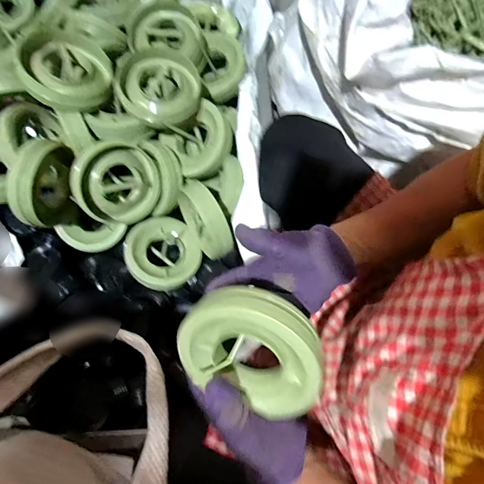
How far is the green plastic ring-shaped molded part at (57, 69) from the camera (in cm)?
53.3
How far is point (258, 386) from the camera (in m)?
0.30
